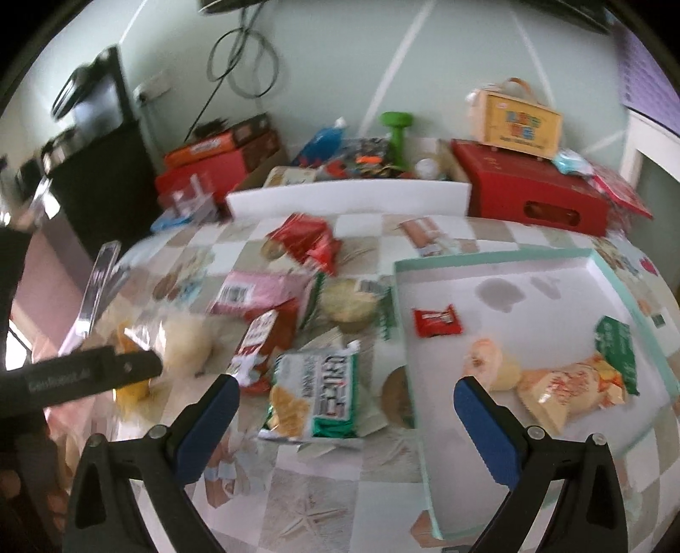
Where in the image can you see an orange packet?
[569, 387]

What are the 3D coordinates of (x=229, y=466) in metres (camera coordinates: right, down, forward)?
(-0.087, 0.126, 0.155)

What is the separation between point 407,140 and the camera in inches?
21.47

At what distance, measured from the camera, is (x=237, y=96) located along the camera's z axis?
498 millimetres

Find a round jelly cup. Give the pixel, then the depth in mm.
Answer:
(488,362), 155 mm

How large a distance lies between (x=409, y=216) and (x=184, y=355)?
1.048 feet

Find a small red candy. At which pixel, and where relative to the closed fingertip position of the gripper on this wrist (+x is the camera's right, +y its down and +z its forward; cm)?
[437, 321], offset (7.6, -1.9, 7.7)

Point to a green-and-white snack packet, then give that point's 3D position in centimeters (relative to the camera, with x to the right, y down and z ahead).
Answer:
(314,395), at (-1.8, 5.7, 15.0)

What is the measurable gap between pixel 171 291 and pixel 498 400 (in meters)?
0.386

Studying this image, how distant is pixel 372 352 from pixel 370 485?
0.107 meters

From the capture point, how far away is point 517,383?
6.16 inches

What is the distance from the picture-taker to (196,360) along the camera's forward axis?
20.0 centimetres

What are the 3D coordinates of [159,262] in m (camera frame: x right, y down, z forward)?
(-0.296, -0.060, 0.342)

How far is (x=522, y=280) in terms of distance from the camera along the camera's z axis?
0.240 meters

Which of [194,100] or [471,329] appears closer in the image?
[471,329]

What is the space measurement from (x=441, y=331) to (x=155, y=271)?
40.1cm

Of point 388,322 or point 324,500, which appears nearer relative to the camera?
point 324,500

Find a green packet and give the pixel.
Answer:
[616,349]

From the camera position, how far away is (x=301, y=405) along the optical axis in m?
0.145

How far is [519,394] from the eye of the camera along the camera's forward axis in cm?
15.5

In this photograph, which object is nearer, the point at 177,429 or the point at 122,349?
the point at 177,429

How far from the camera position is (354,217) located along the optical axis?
0.354 m

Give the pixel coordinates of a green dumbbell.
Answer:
(397, 131)
